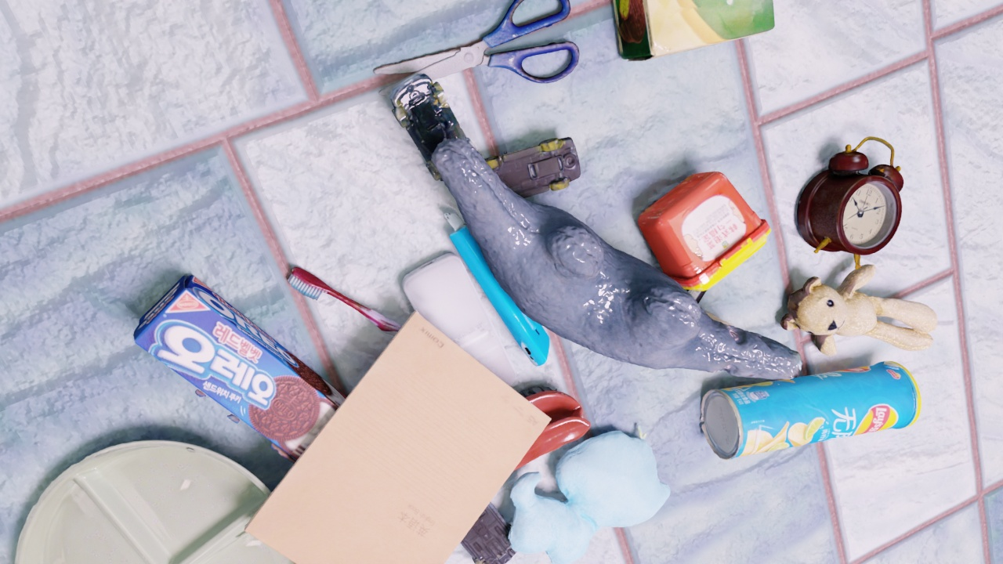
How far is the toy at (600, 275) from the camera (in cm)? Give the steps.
Opposite edges: (434, 149), (792, 378)
Real size ≈ 34.9 cm
Size in the image = √((792 - 434)² + (378 - 149)²) = 425 px
Focal length ≈ 720 px
Distance from the camera = focal length × real size / size in the image = 720 × 34.9 / 425 = 59.1 cm
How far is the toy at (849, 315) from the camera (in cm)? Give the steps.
Opposite edges: (780, 323), (936, 315)
Real size ≈ 15.7 cm
Size in the image = √((936 - 780)² + (323 - 315)²) = 156 px
Distance from the camera = focal length × real size / size in the image = 720 × 15.7 / 156 = 72.5 cm
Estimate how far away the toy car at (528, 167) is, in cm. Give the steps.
Opposite edges: (494, 171), (575, 147)
Real size ≈ 7.1 cm
Size in the image = √((575 - 494)² + (171 - 147)²) = 84 px
Distance from the camera = focal length × real size / size in the image = 720 × 7.1 / 84 = 60.9 cm
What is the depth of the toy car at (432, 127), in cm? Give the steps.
Opposite edges: (389, 97), (440, 178)
Real size ≈ 7.6 cm
Size in the image = √((440 - 389)² + (178 - 97)²) = 96 px
Distance from the camera = focal length × real size / size in the image = 720 × 7.6 / 96 = 57.0 cm
